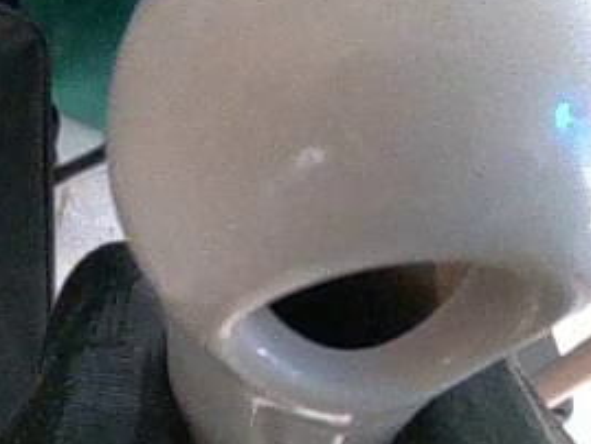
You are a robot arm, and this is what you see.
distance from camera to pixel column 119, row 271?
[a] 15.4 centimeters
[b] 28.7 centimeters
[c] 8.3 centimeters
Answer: c
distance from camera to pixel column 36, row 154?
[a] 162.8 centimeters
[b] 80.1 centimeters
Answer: b
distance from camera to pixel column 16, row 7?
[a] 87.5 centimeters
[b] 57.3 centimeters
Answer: a
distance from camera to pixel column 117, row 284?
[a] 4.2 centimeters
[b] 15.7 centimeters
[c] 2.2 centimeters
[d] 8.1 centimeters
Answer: d
